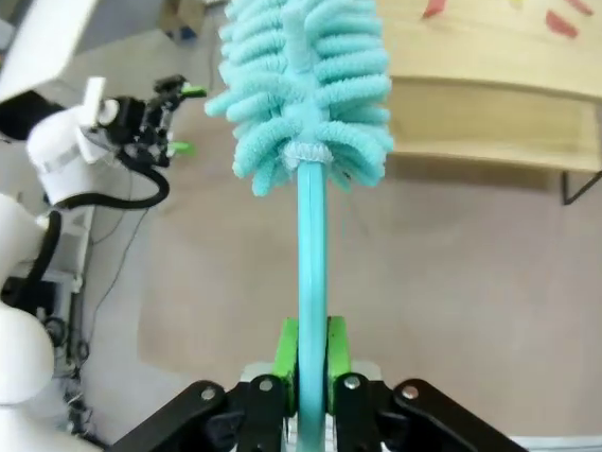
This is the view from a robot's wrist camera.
the fluffy blue duster located at (307,83) depth (from camera): 112 millimeters.
the point at (293,99) camera distance: 111 millimeters.
front-most of the point at (273,73), the point at (94,85): The point at (273,73).
the fluffy blue duster located at (307,83) distance from the point at (94,85): 517 millimeters.
Distance (the point at (273,73), the point at (293,99)): 11 millimeters.
camera range to the point at (473,428): 81 millimeters.
the point at (341,250) distance from the point at (235,190): 241 millimeters.
